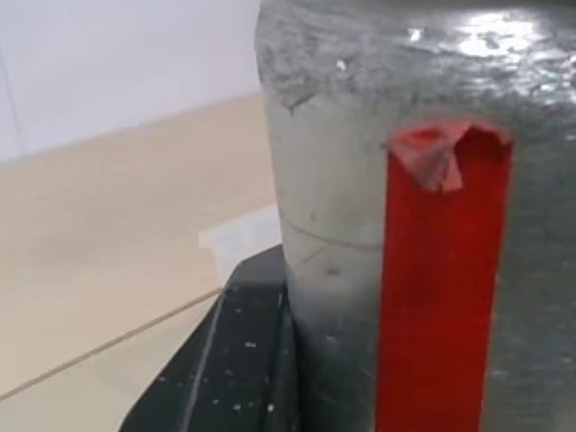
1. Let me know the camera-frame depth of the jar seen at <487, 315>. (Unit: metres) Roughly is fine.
About 0.06 m.
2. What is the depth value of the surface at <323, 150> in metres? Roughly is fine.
About 0.06 m.
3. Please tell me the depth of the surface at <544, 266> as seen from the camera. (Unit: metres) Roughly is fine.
About 0.06 m.
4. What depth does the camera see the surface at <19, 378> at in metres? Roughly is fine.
About 0.32 m.
